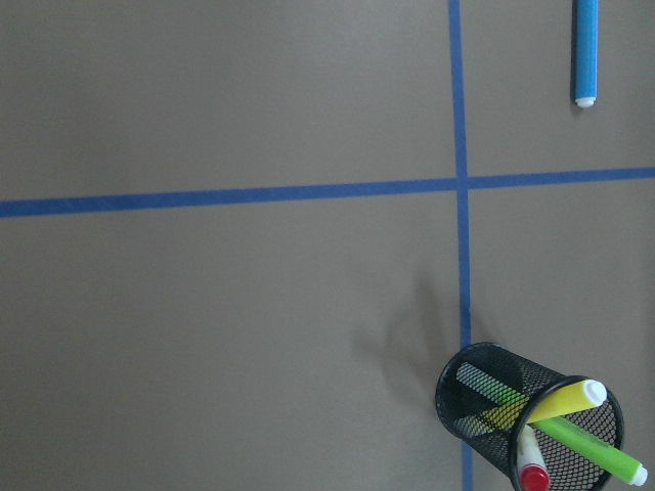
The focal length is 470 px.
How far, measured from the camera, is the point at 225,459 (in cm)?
33.3

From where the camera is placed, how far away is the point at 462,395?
36.9 centimetres

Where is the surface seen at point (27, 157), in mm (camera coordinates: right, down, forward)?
(-179, -54, 283)

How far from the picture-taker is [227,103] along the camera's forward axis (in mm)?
315

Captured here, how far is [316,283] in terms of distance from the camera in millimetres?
343

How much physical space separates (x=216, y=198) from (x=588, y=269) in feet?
1.065

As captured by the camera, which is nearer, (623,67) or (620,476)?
(620,476)

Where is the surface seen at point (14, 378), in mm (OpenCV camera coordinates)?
(-192, 81, 290)

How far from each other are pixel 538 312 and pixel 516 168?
4.89 inches

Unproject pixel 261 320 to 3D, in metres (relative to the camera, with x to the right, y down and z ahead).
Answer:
(-0.046, 0.051, 0.333)

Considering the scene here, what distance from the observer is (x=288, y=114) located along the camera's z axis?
1.075ft

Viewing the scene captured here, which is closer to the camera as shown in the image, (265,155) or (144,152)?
(144,152)

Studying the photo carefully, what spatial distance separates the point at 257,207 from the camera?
32.6 cm

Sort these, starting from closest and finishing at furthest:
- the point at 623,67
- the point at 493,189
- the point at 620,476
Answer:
the point at 620,476, the point at 493,189, the point at 623,67

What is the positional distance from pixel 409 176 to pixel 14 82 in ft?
0.862

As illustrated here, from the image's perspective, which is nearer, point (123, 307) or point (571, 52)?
point (123, 307)

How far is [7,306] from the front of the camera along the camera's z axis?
0.286m

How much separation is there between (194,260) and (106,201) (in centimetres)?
6.5

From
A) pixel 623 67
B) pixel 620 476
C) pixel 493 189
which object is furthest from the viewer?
pixel 623 67

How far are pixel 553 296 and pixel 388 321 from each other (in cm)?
15.5

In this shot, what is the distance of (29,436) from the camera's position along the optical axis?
0.294m

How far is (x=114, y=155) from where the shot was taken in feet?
0.974

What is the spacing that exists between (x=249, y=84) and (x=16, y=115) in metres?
0.140
